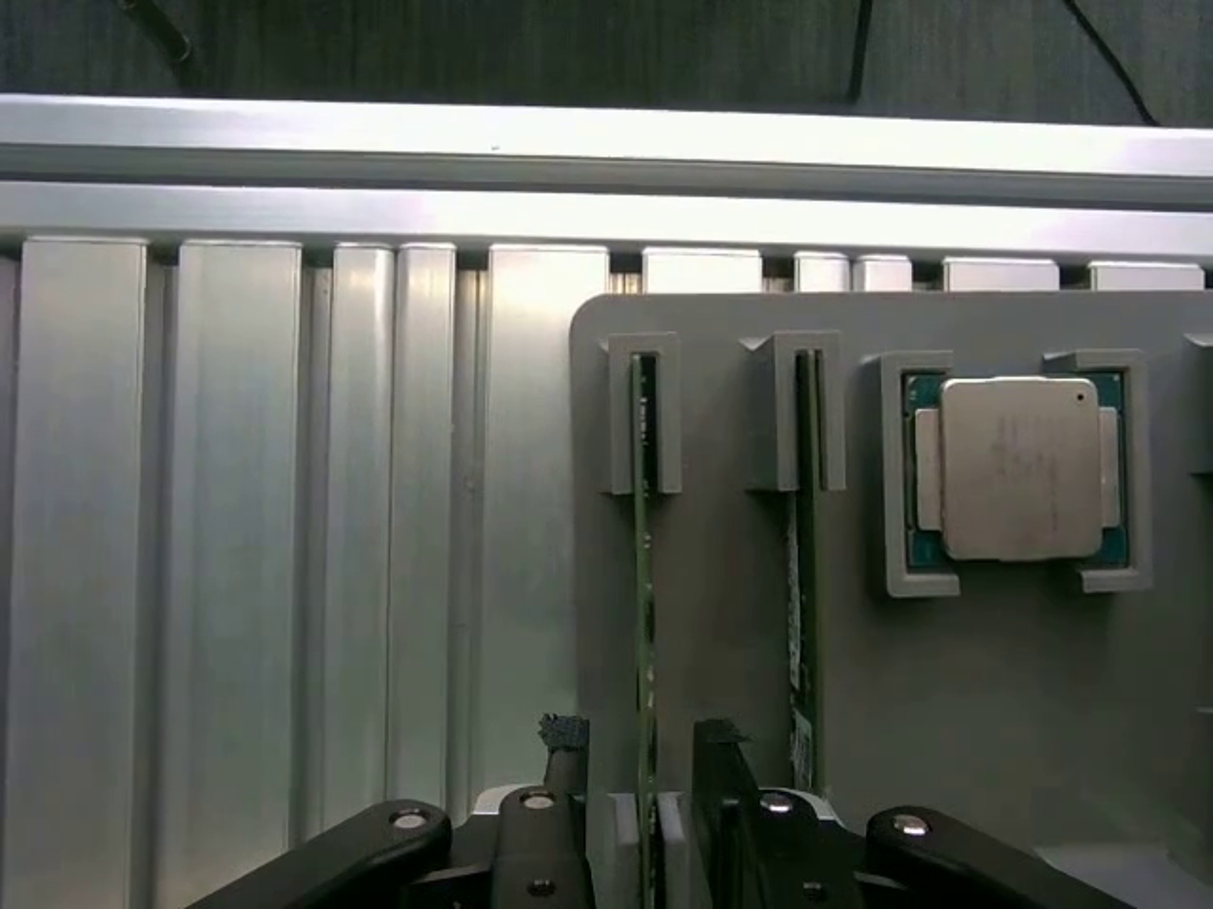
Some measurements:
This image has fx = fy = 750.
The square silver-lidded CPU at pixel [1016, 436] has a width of 3.8 centimetres.
